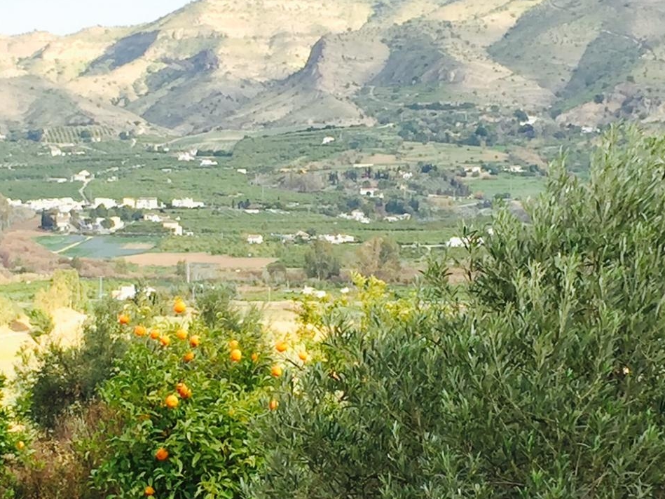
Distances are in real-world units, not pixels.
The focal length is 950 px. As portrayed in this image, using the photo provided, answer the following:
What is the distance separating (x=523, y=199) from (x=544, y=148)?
259 ft

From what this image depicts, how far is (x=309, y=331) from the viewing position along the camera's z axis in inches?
331

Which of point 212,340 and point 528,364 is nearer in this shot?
point 528,364

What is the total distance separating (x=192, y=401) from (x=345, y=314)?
2.24 meters

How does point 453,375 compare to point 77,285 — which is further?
point 77,285

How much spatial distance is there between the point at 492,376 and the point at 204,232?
205 feet

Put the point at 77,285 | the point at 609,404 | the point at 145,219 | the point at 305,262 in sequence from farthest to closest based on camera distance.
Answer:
the point at 145,219, the point at 305,262, the point at 77,285, the point at 609,404

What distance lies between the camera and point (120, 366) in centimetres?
839

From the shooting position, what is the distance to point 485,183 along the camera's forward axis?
73732mm

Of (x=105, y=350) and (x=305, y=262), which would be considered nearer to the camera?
(x=105, y=350)

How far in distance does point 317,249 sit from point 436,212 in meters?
25.6

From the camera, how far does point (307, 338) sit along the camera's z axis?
8.14 meters

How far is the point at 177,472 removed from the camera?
6.43 m

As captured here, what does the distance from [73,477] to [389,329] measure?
17.8ft

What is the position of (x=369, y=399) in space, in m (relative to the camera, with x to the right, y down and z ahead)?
(0.17, 0.67, 4.28)

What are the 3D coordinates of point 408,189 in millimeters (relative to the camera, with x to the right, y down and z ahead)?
(5962, -4683, 76210)

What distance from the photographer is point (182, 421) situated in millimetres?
6415

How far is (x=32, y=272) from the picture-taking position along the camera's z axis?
4776 cm

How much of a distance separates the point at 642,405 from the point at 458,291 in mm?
1059

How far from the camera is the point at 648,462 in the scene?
3861mm

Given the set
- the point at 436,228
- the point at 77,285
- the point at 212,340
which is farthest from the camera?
the point at 436,228

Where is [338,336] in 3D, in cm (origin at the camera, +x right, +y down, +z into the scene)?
(3, 42, 457)

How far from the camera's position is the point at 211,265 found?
47446 millimetres
